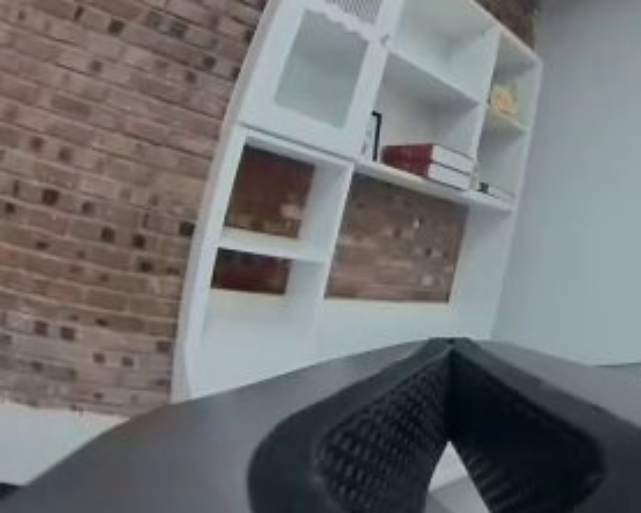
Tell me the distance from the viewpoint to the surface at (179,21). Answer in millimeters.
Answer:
I'd say 889 millimeters.
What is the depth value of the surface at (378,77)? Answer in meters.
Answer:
Roughly 0.808 meters from the viewpoint.
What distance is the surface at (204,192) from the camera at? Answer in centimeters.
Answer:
Estimated at 101.5 centimeters.
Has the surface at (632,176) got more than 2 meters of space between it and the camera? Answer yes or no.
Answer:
no
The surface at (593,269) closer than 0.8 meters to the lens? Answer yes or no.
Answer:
no
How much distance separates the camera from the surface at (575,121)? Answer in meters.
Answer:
It's about 1.186 meters away.
